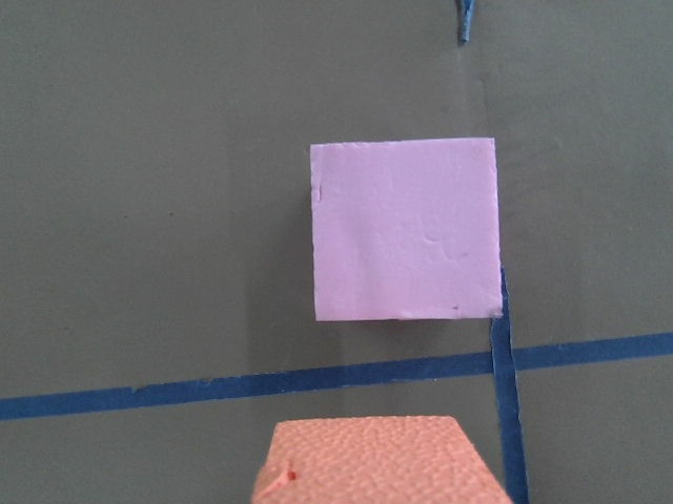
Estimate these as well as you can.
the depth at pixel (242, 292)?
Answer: 22.3 centimeters
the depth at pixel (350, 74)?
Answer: 22.6 centimeters
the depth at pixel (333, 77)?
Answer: 22.6 centimeters
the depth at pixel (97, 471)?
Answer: 22.1 centimeters
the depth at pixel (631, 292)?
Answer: 22.0 centimeters
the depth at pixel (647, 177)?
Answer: 22.2 centimeters
